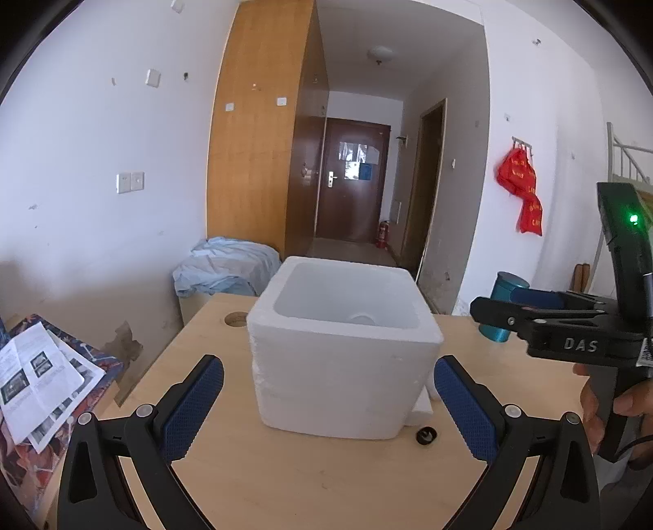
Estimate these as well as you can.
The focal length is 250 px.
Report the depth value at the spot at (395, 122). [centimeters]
339.0 centimeters
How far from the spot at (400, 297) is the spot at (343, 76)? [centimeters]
367.1 centimeters
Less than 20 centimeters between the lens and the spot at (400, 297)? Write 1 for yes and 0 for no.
0
